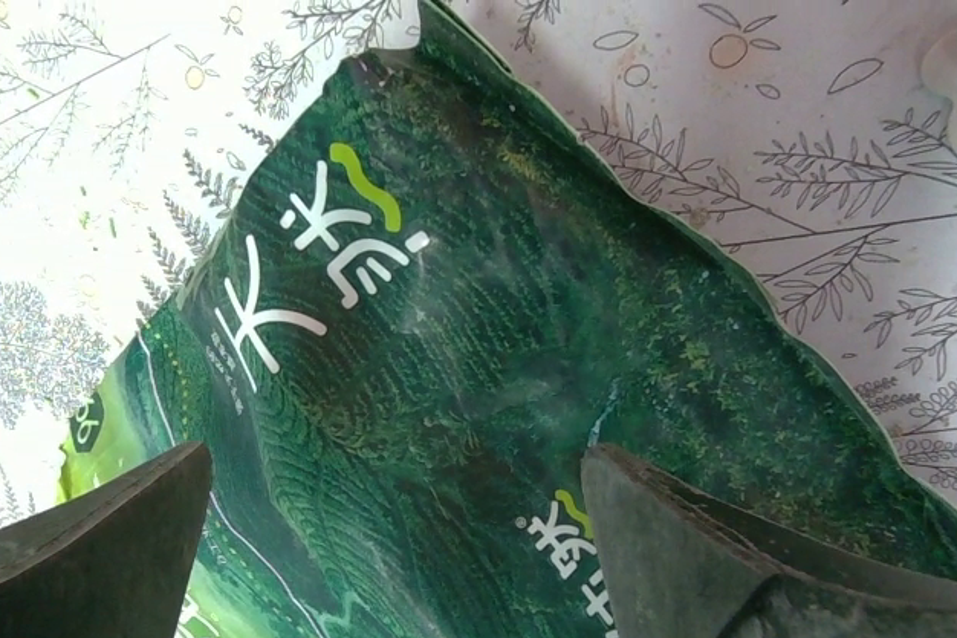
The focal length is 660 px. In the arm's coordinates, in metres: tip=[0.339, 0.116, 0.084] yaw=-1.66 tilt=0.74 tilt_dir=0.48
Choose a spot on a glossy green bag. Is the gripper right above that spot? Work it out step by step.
Glossy green bag: pixel (448, 306)
Going straight down, the gripper lands at: (436, 424)
Error right in the image ≈ 0.001 m
Error up in the image ≈ 0.030 m
Image right, in the arm's axes = (cos(yaw), sin(yaw)) = (cos(-1.66), sin(-1.66)) = (-0.089, -0.996)
Image up, in the arm's axes = (-sin(yaw), cos(yaw)) = (0.996, -0.089)
Move = error right × image right + error up × image up = 0.001 × (-0.089, -0.996) + 0.030 × (0.996, -0.089) = (0.030, -0.004) m
Goal = tip + move = (0.339, 0.116) + (0.030, -0.004) = (0.369, 0.112) m
Length of the move = √(0.030² + (-0.004)²) = 0.030 m
Lined up (within 0.02 m)? 0.030 ≥ 0.02, so no
